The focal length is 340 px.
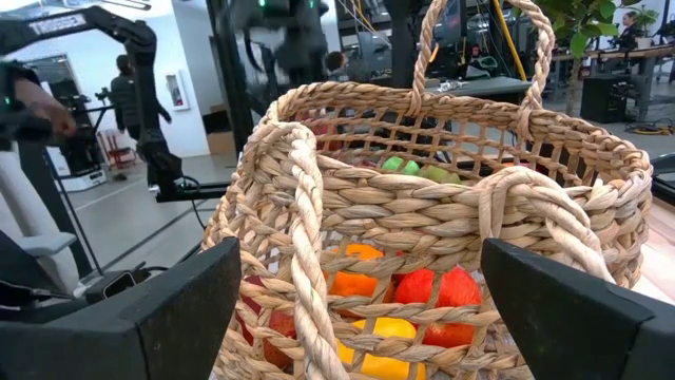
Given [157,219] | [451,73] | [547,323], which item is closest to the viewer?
[547,323]

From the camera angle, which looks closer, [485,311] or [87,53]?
[485,311]

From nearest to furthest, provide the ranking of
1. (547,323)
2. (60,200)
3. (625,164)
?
1. (547,323)
2. (625,164)
3. (60,200)

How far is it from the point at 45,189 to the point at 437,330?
253.3 centimetres

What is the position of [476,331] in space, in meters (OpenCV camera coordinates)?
(0.060, 0.060, 0.145)

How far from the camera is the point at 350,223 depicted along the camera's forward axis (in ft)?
0.499

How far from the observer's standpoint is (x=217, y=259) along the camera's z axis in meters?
0.089

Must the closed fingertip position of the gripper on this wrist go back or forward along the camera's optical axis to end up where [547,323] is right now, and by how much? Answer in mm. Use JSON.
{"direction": "back", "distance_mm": 29}

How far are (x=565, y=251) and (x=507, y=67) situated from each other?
1.419 m

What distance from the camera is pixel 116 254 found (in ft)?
8.322

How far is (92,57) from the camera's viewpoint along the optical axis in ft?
14.272

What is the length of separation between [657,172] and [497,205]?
0.637 meters

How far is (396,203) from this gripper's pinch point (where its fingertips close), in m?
0.040

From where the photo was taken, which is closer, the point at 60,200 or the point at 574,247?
the point at 574,247

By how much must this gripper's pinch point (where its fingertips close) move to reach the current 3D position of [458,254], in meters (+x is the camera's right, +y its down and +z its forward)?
(0.038, 0.007, 0.028)

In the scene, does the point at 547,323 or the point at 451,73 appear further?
the point at 451,73

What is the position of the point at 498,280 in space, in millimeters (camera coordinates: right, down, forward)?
(47, 26, 100)

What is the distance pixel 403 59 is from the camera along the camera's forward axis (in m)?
0.701

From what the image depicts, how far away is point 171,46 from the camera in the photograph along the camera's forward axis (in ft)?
15.832

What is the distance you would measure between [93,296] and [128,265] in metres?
2.314

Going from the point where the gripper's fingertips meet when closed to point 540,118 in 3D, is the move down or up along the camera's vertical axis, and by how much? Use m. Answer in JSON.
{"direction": "up", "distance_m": 0.082}

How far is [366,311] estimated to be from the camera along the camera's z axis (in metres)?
0.153

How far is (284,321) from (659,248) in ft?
1.530

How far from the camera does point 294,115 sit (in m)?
0.330

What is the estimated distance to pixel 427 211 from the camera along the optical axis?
0.138m

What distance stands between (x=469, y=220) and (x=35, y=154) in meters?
2.553

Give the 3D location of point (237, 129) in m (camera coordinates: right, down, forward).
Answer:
(-0.222, -0.141, 0.781)
